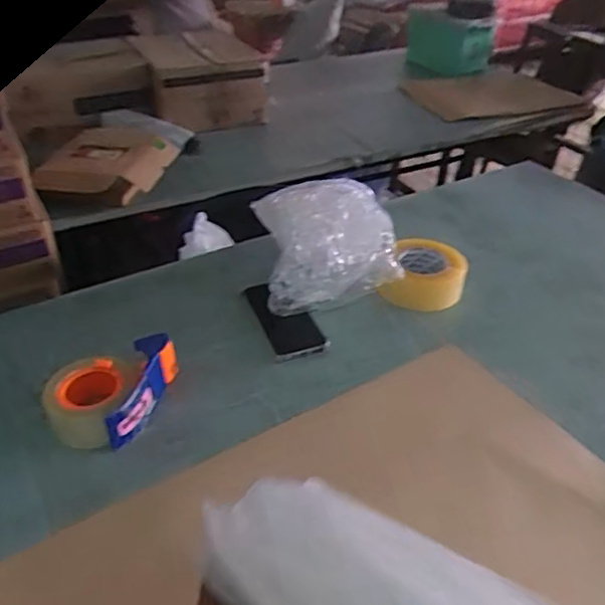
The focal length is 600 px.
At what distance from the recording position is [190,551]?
0.623 meters

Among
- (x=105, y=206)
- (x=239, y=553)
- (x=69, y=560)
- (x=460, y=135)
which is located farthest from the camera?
(x=460, y=135)

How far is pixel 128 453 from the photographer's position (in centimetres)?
73.0

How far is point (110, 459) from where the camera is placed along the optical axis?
728 millimetres

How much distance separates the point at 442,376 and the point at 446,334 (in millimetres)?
145

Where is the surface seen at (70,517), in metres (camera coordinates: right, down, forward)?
(-0.254, 0.235, 0.658)

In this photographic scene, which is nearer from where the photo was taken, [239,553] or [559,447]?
[239,553]

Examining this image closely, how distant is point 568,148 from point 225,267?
2.017 m

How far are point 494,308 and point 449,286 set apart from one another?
7.7 centimetres

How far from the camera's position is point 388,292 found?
37.08 inches

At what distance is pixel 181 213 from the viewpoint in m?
1.959

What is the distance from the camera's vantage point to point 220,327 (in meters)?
0.920

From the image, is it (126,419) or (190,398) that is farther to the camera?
(190,398)

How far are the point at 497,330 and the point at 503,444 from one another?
235mm

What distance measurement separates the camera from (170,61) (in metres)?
2.276

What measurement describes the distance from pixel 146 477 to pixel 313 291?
13.85 inches

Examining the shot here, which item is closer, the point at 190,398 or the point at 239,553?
the point at 239,553

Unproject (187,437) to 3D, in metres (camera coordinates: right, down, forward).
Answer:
(-0.143, 0.168, 0.745)

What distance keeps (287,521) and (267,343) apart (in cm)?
55.1

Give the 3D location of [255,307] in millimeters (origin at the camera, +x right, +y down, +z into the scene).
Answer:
(-73, 7, 935)

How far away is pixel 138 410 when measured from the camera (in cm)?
72.8

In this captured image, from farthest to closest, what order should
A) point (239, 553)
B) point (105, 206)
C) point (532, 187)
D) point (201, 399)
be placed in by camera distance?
point (105, 206)
point (532, 187)
point (201, 399)
point (239, 553)

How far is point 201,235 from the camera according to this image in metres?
1.403
